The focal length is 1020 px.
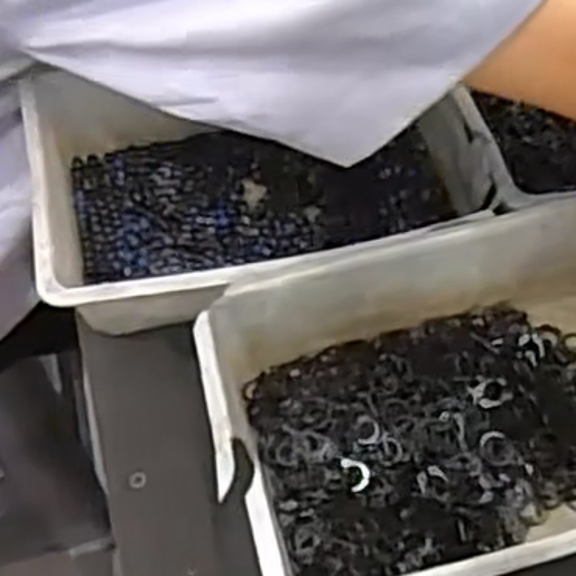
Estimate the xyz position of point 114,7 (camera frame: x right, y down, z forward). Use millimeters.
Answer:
(-68, -110, 400)

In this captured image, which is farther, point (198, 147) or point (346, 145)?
point (198, 147)

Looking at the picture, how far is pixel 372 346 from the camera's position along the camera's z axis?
45.3 centimetres

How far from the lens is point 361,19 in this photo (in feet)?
1.171

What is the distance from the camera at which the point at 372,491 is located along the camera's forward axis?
0.406 m

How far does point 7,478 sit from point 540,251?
0.764m

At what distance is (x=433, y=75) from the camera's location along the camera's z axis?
370 millimetres

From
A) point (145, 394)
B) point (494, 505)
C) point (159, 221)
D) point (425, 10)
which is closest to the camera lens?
point (425, 10)

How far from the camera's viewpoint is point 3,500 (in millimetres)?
1070

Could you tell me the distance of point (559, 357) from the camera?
0.443 m

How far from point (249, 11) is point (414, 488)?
0.638ft

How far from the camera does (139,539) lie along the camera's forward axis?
0.411m

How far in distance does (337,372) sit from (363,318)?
0.026m

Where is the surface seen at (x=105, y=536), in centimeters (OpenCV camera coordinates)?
(-21.6, 29.3, 120.5)

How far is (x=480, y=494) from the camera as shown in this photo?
15.84 inches

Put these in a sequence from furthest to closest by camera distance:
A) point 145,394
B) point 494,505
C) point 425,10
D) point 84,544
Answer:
point 84,544, point 145,394, point 494,505, point 425,10

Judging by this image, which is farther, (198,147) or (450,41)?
(198,147)

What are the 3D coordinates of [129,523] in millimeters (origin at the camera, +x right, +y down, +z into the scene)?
(-64, 96, 416)

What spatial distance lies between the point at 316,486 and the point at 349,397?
0.143ft

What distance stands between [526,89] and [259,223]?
0.168m

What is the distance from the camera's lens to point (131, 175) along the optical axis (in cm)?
51.4

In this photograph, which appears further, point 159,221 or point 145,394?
point 159,221

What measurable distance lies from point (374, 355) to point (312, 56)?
13.9cm
